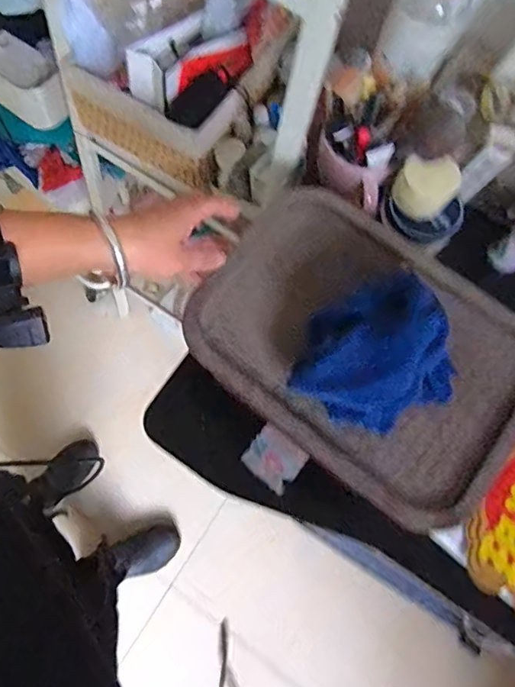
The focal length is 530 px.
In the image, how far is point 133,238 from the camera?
0.396m

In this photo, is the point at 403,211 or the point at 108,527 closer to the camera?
the point at 403,211

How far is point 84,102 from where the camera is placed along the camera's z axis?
65.2 centimetres

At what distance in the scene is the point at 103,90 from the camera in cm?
61.2

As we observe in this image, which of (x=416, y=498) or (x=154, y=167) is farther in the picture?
(x=154, y=167)

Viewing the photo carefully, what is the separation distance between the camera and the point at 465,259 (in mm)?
729

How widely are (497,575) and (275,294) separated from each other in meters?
0.346

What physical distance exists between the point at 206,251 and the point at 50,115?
0.473 m

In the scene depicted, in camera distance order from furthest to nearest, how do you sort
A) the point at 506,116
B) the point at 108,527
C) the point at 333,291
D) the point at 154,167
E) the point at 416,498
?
1. the point at 108,527
2. the point at 154,167
3. the point at 506,116
4. the point at 333,291
5. the point at 416,498

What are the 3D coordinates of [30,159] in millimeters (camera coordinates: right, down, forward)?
(-424, -343, 932)

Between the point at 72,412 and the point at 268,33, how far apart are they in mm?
1030

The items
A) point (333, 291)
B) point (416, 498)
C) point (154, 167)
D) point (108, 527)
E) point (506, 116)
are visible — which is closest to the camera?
point (416, 498)

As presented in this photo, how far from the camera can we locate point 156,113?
1.985 feet

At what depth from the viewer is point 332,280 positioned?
0.500 meters

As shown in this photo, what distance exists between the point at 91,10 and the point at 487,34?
1.476 feet

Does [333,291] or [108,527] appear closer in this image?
[333,291]

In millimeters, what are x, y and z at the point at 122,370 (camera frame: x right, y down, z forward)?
(-357, 70, 1377)

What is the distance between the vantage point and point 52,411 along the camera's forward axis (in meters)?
1.357

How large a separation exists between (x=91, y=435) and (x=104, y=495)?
0.474 ft

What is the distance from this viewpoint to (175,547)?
1.210 meters

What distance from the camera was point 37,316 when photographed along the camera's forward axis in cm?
37.4

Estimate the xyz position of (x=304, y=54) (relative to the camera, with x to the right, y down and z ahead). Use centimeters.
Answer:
(4.1, -25.0, 44.3)

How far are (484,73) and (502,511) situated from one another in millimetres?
468
